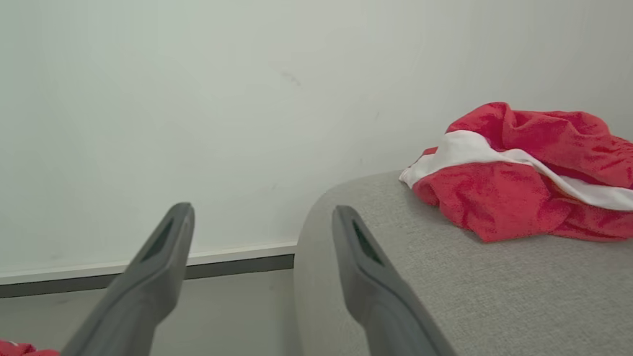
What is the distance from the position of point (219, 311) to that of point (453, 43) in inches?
26.88

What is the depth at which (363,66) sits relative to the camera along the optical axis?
653mm

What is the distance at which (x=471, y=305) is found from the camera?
10.60 inches

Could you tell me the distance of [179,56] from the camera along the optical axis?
0.58 meters

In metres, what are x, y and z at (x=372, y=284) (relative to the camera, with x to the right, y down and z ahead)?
(0.012, 0.024, 0.081)

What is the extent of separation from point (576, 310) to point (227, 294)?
0.64 meters

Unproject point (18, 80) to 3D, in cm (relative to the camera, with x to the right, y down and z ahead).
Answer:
(-51.7, -17.3, 54.1)

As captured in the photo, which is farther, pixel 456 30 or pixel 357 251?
pixel 456 30

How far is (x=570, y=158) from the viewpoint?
29.9cm

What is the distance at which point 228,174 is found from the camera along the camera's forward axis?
694 millimetres

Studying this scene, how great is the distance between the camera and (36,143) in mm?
590

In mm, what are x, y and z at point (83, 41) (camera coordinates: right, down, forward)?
(-388, -230, 541)

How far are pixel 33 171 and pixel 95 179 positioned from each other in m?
0.12

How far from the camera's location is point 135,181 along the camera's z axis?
26.00 inches

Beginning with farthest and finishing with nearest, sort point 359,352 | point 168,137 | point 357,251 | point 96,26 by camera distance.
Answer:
point 168,137, point 96,26, point 359,352, point 357,251

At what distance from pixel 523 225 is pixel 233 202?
539mm

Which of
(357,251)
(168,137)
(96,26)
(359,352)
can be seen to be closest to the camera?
(357,251)

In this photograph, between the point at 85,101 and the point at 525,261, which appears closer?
the point at 525,261

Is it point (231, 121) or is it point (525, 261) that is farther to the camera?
point (231, 121)

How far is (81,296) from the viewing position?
2.374 ft

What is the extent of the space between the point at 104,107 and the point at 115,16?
0.16 meters

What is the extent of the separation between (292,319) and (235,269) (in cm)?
18.7

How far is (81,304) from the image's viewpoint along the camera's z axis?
0.70m
